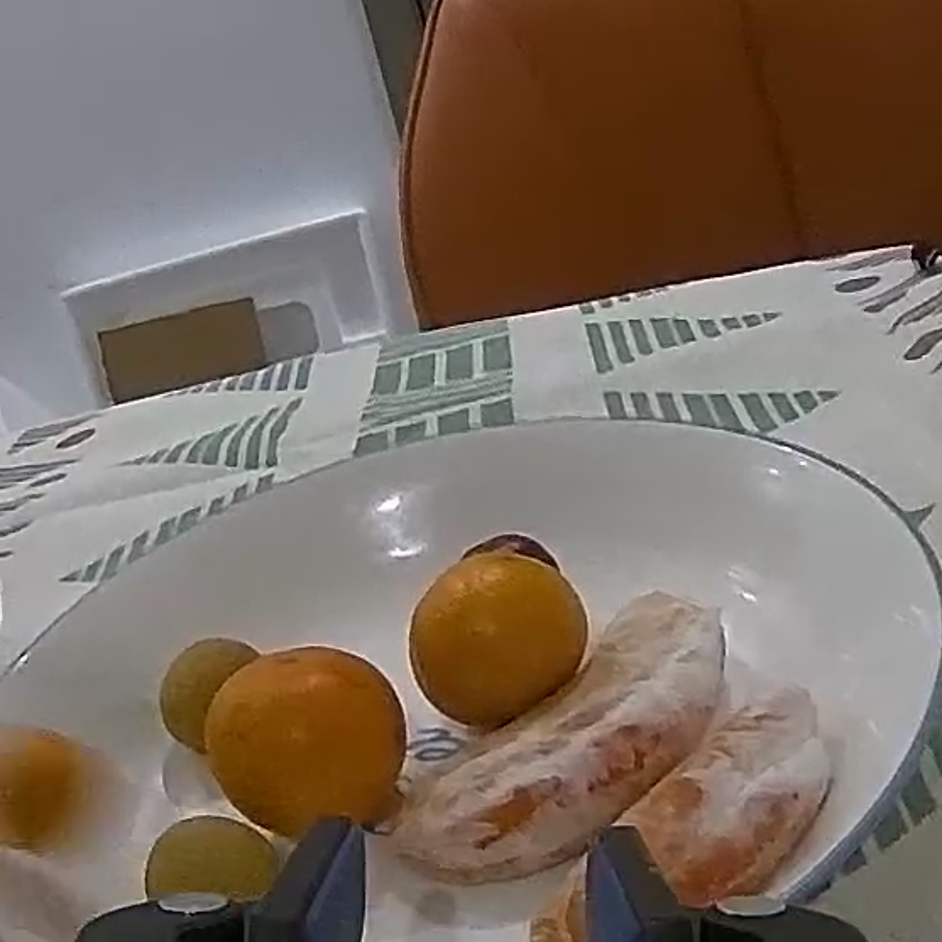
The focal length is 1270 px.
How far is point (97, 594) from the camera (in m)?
0.307
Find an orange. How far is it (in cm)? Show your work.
Location: (306, 731)
Edges: (208, 761), (405, 719)
Size in the image = √((405 - 208)² + (761 - 719)²) = 201 px
Real size ≈ 4.1 cm
Distance = focal length · real size / size in the image = 1270 · 4.1 / 201 = 25.9 cm
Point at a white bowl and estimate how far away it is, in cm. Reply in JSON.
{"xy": [832, 594], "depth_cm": 25.0}
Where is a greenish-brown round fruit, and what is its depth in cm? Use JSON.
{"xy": [212, 853], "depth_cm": 22.1}
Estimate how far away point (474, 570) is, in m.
0.263
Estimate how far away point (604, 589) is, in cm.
30.0
